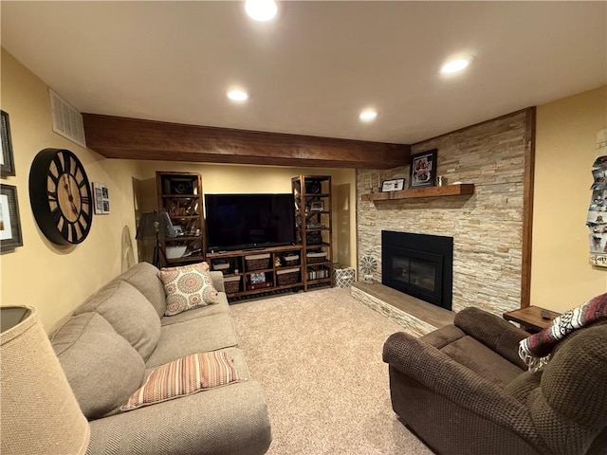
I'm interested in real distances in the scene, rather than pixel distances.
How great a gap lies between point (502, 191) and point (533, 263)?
2.25ft

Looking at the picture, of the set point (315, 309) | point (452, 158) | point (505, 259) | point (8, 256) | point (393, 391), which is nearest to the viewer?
point (8, 256)

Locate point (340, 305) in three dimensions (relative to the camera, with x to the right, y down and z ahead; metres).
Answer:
(0.51, 1.09, 3.56)

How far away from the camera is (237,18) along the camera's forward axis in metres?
1.05

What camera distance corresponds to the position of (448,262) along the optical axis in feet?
9.46

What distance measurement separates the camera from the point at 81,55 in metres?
1.27

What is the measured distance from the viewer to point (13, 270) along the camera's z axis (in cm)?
118

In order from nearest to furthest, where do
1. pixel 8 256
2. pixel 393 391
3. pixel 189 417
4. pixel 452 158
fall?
1. pixel 189 417
2. pixel 8 256
3. pixel 393 391
4. pixel 452 158

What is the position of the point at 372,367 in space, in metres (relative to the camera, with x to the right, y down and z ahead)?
(0.59, 1.20, 2.21)

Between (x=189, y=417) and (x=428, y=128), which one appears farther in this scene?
(x=428, y=128)

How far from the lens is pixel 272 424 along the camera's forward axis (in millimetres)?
1661

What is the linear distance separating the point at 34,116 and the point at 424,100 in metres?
2.47

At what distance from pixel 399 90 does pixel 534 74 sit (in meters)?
0.78

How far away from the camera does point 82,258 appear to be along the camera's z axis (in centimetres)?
184

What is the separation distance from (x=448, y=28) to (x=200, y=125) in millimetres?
2009

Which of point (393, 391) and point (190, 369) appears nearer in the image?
point (190, 369)

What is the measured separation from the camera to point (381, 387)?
1.97m

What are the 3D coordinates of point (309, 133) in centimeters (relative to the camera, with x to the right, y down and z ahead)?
(6, -99, 270)

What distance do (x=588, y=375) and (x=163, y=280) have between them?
109 inches

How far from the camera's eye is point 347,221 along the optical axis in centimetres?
467

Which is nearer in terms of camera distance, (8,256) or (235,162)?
(8,256)

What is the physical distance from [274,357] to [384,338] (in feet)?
3.77

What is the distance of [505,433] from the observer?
1078 mm
